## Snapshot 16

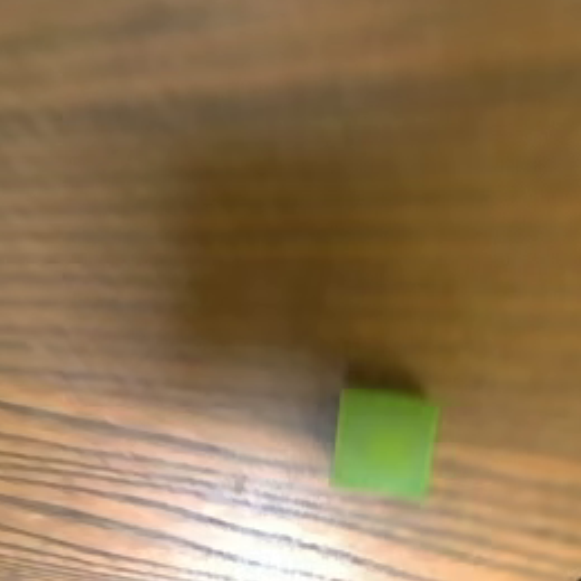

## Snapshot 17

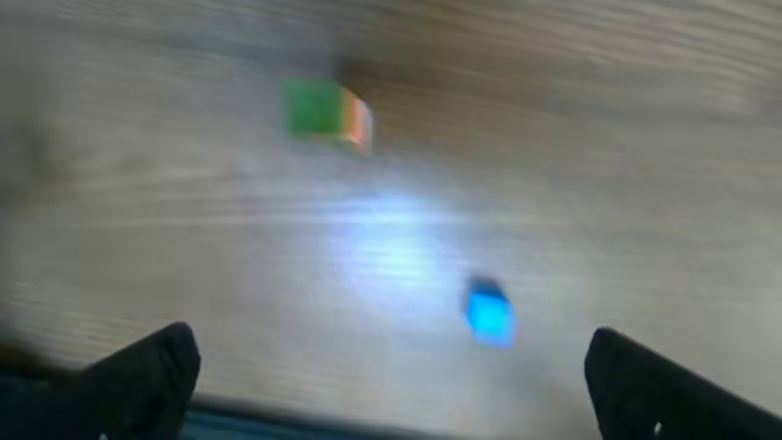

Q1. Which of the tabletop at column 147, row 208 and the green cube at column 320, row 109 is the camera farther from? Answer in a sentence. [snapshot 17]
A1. Between the tabletop at column 147, row 208 and the green cube at column 320, row 109, the more distant from the lens is the tabletop.

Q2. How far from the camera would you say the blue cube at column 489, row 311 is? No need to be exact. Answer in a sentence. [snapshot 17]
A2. Looking through the camera, the blue cube at column 489, row 311 is about 30 centimetres away.

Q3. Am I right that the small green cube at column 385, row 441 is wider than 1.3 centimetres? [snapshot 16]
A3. Yes.

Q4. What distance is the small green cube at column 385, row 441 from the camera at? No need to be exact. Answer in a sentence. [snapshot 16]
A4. Seen from the camera, the small green cube at column 385, row 441 lies at a depth of 20 centimetres.

